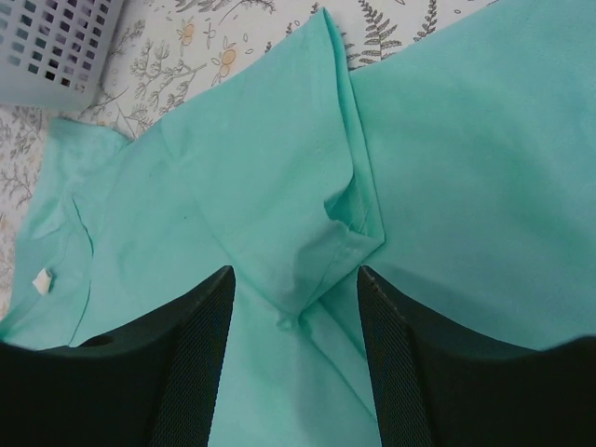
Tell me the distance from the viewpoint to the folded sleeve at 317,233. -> About 20.0 centimetres.
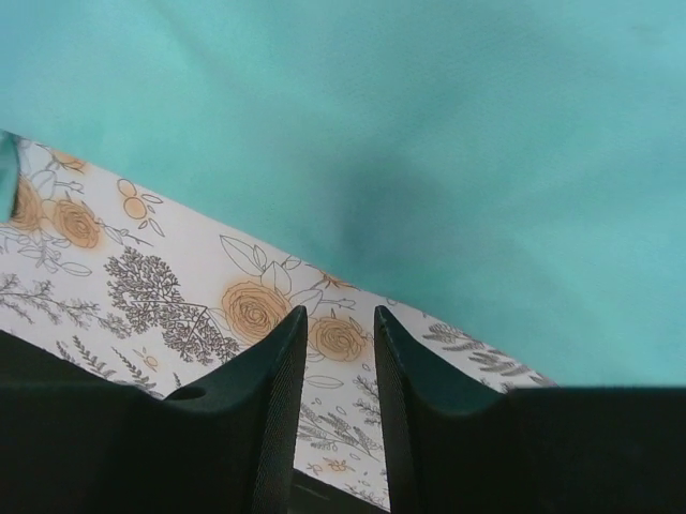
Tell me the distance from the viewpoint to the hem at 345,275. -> About 18.2 centimetres.
